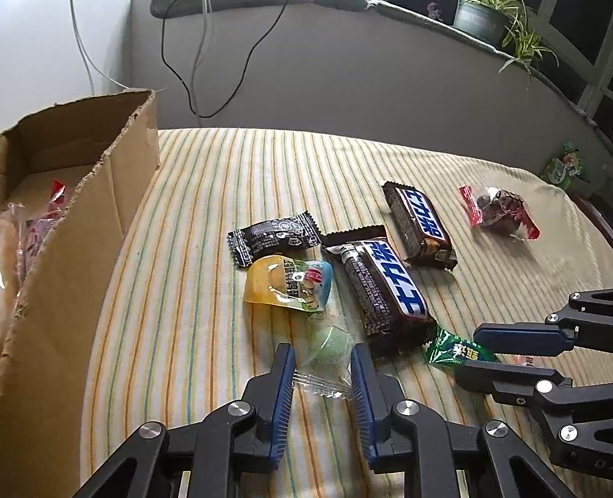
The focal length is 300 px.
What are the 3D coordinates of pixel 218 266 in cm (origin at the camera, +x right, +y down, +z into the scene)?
(-4.7, 0.9, 15.5)

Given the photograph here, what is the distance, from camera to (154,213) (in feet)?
0.579

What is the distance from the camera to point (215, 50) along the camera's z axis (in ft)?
1.514

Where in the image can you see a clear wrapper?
[326,356]

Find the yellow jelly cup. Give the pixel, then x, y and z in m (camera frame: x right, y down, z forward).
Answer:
[288,284], at (-0.008, 0.016, 0.134)

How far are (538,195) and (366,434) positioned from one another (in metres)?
0.416

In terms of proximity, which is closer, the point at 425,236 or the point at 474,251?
the point at 425,236

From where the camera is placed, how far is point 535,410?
0.268 ft

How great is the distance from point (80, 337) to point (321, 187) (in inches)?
7.33

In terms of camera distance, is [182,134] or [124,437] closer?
[124,437]

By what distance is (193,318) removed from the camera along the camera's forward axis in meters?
0.131

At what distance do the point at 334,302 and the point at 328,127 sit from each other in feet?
1.825

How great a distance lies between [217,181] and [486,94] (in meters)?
0.699

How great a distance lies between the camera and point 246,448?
0.063 metres

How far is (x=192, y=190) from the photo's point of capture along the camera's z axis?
197 millimetres

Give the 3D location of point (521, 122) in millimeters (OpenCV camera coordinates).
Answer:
(583, -371, 608)

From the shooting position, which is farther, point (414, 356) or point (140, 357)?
point (414, 356)

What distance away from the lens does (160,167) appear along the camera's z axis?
8.46 inches

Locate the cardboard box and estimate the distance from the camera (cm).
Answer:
[84, 255], 10.1 cm

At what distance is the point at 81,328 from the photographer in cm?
9.8

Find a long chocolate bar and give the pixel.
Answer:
[384,296]
